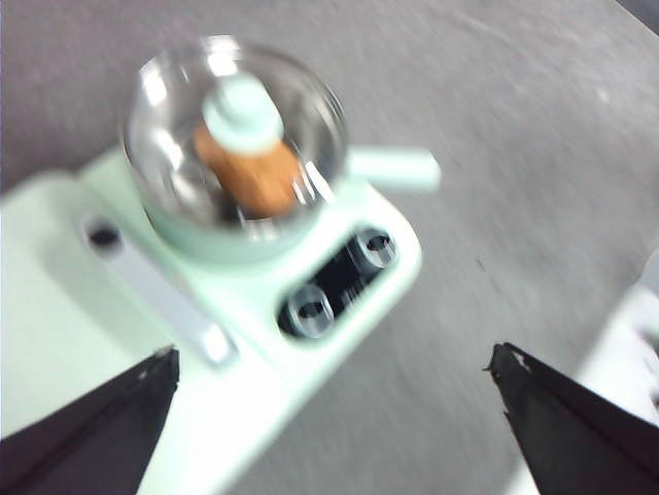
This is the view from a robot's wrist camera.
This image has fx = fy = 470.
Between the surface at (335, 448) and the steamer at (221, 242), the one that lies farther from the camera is the surface at (335, 448).
